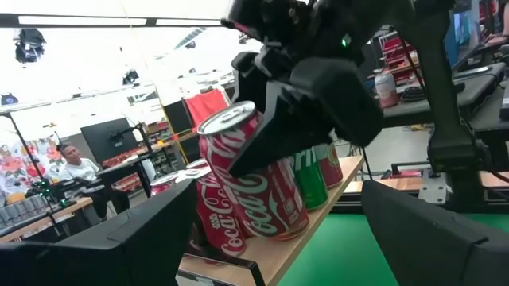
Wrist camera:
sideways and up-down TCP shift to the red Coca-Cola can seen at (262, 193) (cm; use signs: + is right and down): -0.5, 5.9
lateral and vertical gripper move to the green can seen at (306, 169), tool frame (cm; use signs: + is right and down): 6.2, 10.8
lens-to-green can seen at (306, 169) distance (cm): 38.0
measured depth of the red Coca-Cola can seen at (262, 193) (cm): 22.1
